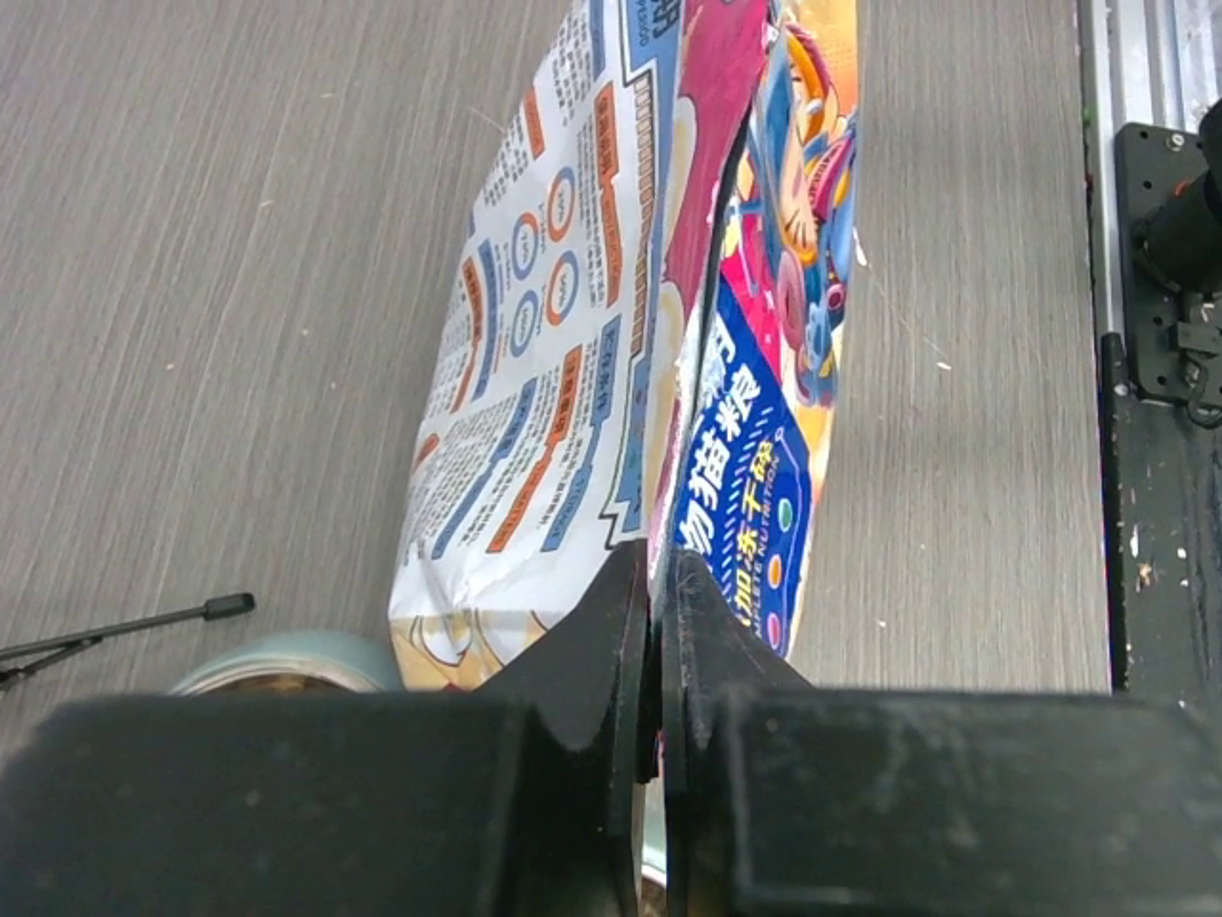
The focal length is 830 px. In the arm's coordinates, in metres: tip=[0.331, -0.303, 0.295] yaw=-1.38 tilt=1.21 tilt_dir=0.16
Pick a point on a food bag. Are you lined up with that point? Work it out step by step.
Food bag: pixel (573, 409)
Going straight down, the gripper lands at: (618, 681)
Offset right in the picture: about -0.017 m
Offset up in the picture: about 0.058 m
Picture right, in the arm's axes = (cos(yaw), sin(yaw)) = (cos(-1.38), sin(-1.38)) = (0.190, -0.982)
Picture up, in the arm's axes = (-sin(yaw), cos(yaw)) = (0.982, 0.190)
Move = offset right * picture right + offset up * picture up = -0.017 * (0.190, -0.982) + 0.058 * (0.982, 0.190) = (0.054, 0.028) m
Goal = tip + move = (0.331, -0.303) + (0.054, 0.028) = (0.385, -0.275) m
Distance to move = sqrt(0.054^2 + 0.028^2) = 0.061 m
Lined up (within 0.02 m)? 0.061 >= 0.02, so no
